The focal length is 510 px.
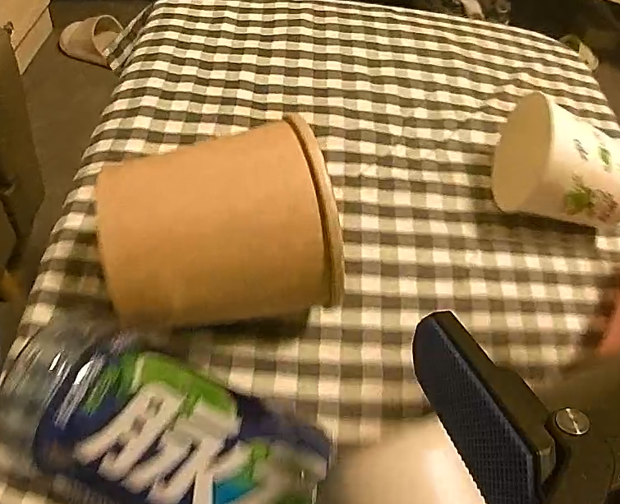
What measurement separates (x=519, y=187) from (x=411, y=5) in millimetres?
1236

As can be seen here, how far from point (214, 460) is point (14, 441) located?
0.232 feet

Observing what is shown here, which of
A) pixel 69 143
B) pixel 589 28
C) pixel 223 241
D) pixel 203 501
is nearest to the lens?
pixel 203 501

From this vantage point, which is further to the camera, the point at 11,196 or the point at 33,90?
the point at 33,90

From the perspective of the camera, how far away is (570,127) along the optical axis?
0.805 ft

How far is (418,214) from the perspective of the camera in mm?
285

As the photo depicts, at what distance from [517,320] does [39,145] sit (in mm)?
945

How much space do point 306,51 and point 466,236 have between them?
177 millimetres

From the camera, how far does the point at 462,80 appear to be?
1.157 feet

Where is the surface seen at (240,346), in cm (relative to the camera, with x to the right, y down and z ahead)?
(-3.1, 4.4, 23.2)

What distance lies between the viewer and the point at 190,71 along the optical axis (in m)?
0.32

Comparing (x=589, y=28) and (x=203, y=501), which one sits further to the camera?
(x=589, y=28)

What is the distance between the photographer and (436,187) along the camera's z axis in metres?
0.30

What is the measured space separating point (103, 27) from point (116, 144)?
0.98m

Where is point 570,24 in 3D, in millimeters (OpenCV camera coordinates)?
(850, -647, 1312)

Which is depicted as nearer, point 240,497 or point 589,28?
point 240,497

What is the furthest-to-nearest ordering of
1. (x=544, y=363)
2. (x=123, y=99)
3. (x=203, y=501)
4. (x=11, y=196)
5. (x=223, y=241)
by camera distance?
(x=11, y=196) → (x=123, y=99) → (x=544, y=363) → (x=223, y=241) → (x=203, y=501)

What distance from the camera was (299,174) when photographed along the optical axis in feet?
0.61

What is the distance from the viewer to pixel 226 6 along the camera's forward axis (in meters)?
0.37

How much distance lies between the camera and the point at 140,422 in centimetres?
14.7

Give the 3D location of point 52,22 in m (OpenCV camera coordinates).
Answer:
(-0.648, -0.580, 1.072)

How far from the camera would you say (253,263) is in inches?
7.27

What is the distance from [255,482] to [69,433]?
0.197 ft
